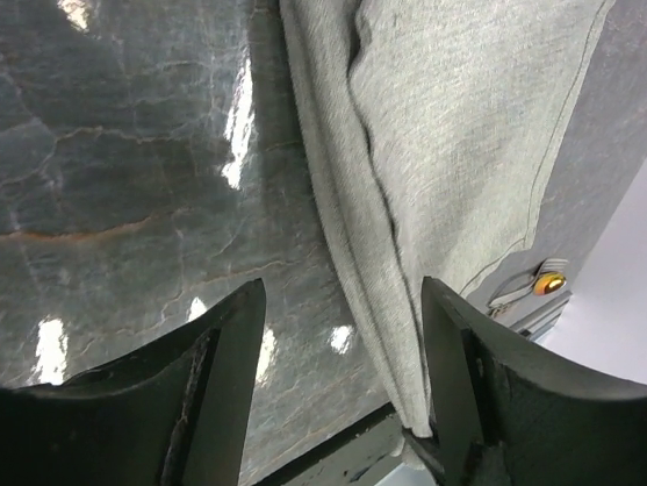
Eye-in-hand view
**Question:** How far is the point at (611, 150) located from the point at (497, 155) (mm)? Use a full sentence.
**Answer:** Measured point to point, the point at (611, 150) and the point at (497, 155) are 310 mm apart.

**Question:** How far away from the viewer does the point at (603, 308) sit (mm)? Use a full sentence.
**Answer:** From where the picture was taken, the point at (603, 308) is about 750 mm away.

**Question:** Can you tell me which is farther away, the point at (9, 251) or the point at (497, 155)? Use a full sentence.
**Answer:** Measured from the camera, the farther of the point at (9, 251) and the point at (497, 155) is the point at (497, 155).

**Question:** Compared with the point at (379, 402), is the point at (137, 207) closer to the camera?
**Answer:** yep

**Question:** What distance separates the point at (260, 192) from the point at (137, 207) (mm)? Use a full sentence.
**Answer:** The segment joining the point at (260, 192) and the point at (137, 207) has a length of 43 mm.

**Question:** Guess how far the point at (611, 150) is from the lens. In mm, please. Use a full sentence.
**Answer:** In this image, the depth of the point at (611, 150) is roughly 473 mm.

